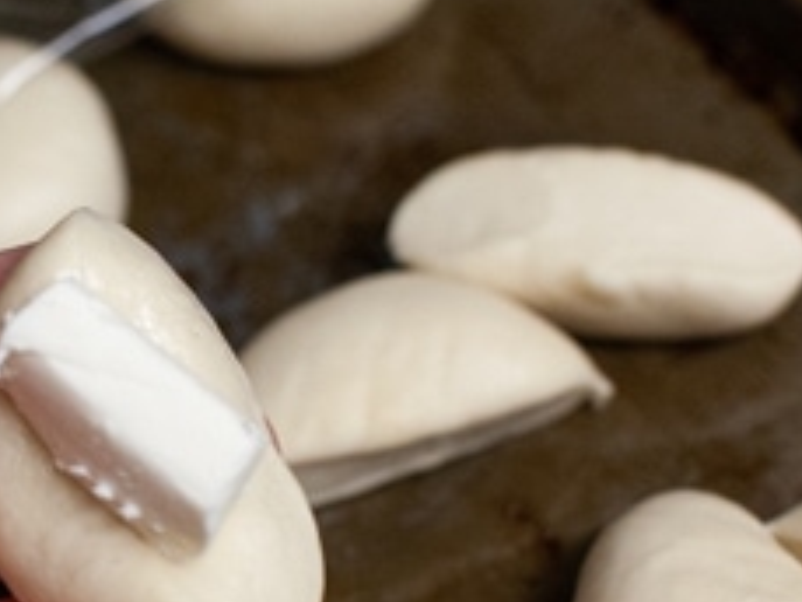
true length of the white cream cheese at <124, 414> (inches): 1.4
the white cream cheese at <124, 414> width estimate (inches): 0.8
